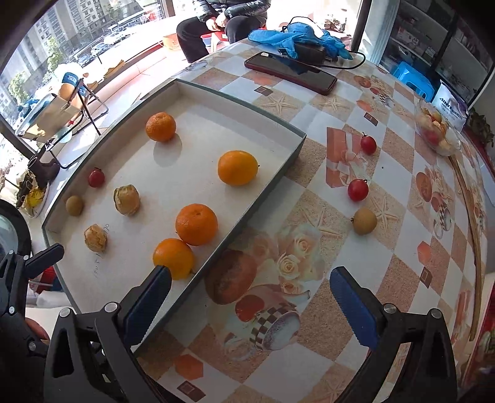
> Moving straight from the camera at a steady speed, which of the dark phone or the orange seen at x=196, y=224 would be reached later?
the dark phone
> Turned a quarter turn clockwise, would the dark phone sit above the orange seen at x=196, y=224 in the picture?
no
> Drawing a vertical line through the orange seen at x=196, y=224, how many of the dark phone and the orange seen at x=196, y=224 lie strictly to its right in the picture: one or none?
one
